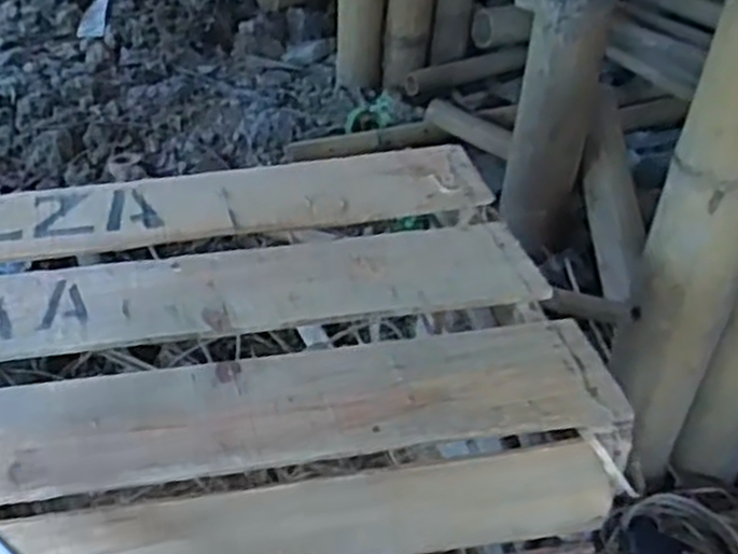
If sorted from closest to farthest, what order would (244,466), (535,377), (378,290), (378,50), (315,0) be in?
(244,466) < (535,377) < (378,290) < (378,50) < (315,0)

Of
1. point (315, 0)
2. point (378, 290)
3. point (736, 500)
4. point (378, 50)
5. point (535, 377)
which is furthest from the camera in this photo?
point (315, 0)

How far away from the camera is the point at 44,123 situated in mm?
1459

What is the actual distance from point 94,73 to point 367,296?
3.885 feet

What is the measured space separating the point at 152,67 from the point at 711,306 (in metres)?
1.178

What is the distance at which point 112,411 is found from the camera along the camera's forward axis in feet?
1.741

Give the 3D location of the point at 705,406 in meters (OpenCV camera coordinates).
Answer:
(0.322, 0.132, 0.933)

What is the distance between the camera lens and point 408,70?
5.270 ft

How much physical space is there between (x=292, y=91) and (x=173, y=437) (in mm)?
1176

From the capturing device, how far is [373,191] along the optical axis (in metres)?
0.763

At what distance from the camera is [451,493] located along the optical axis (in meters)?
0.554

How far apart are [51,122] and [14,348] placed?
1.005 meters

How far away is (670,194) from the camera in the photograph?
2.581ft

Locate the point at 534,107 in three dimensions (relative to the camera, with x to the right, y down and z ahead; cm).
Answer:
(20.9, -22.5, 123.8)

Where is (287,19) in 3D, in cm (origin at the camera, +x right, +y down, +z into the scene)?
(-17.9, -52.9, 180.8)

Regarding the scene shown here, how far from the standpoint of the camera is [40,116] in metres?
1.467

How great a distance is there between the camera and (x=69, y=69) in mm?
1617

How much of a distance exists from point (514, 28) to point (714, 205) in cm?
93.5

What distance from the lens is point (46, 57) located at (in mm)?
1652

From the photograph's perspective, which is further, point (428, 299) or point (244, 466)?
point (428, 299)

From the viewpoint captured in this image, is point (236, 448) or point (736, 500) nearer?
point (236, 448)

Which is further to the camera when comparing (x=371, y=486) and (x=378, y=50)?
(x=378, y=50)

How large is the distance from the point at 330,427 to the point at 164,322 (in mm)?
152
